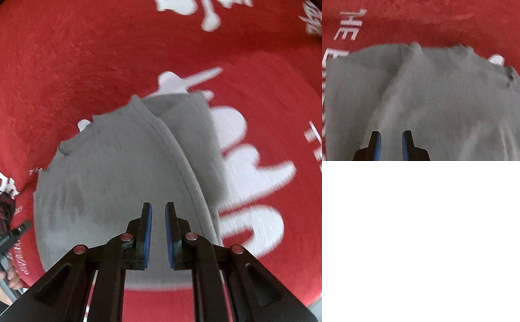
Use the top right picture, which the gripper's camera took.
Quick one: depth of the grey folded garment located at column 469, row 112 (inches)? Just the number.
7.5
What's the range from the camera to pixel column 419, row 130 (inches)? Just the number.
6.2
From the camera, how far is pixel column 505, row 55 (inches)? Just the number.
10.2
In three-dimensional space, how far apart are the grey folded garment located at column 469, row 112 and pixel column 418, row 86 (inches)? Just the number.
2.8
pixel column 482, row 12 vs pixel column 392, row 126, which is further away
pixel column 482, row 12
